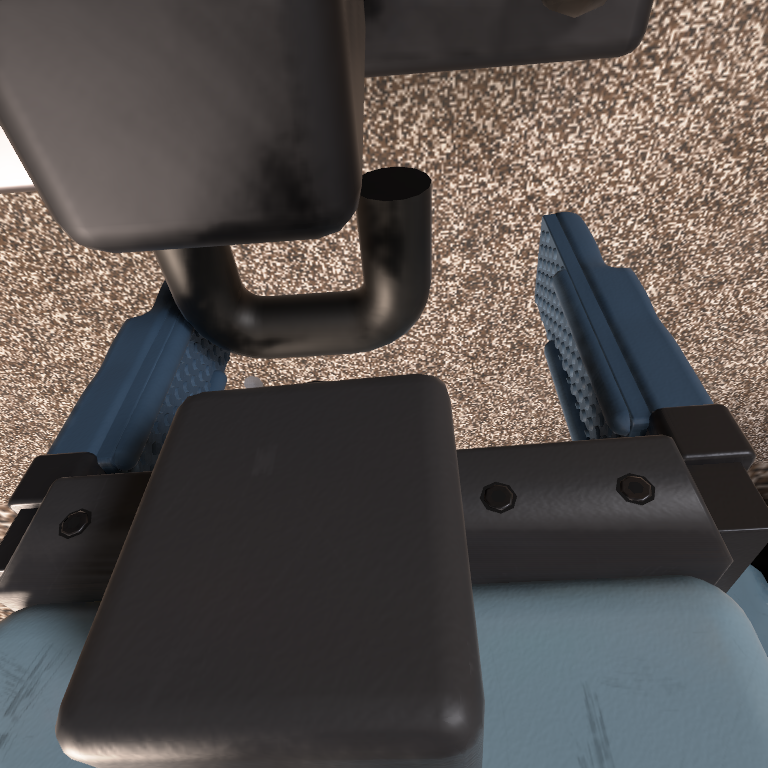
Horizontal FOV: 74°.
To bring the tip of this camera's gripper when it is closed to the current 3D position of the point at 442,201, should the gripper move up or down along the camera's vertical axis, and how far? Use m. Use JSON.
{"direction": "up", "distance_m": 0.061}

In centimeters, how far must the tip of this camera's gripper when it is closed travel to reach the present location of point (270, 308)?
4.3

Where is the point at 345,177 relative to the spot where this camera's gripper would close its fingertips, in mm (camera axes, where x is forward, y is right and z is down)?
(-79, -4, 2)

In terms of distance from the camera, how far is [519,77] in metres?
0.225

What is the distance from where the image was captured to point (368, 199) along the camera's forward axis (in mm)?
100

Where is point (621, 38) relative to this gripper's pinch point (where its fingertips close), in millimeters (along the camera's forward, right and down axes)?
(18, 82, -84)

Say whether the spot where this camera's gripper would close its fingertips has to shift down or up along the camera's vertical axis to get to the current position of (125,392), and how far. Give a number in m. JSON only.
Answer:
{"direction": "down", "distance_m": 0.035}

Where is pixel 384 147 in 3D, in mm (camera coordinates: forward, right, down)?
(245, 0, -113)

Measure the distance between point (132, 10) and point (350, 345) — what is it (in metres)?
0.077

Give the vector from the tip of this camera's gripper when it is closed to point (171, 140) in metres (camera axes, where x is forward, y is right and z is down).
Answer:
(-0.086, -0.027, 0.000)

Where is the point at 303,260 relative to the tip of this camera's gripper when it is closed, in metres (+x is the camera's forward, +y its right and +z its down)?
(0.133, -0.043, -0.036)

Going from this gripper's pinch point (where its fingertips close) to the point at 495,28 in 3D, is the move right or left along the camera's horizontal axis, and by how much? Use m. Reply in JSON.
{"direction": "right", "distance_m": 0.039}

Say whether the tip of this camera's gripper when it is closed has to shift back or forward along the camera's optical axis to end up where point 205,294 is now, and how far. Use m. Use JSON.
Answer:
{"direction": "back", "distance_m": 0.041}

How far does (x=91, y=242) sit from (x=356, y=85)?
49 mm

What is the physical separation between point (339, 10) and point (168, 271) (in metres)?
0.066

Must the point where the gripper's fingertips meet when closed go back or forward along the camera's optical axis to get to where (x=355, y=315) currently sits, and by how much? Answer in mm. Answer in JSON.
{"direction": "back", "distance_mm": 33}

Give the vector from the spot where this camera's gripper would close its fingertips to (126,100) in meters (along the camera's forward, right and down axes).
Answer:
(-0.089, -0.031, -0.003)

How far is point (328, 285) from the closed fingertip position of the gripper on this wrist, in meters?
0.150

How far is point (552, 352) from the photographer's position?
0.134m

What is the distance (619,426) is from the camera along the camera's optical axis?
0.090 metres
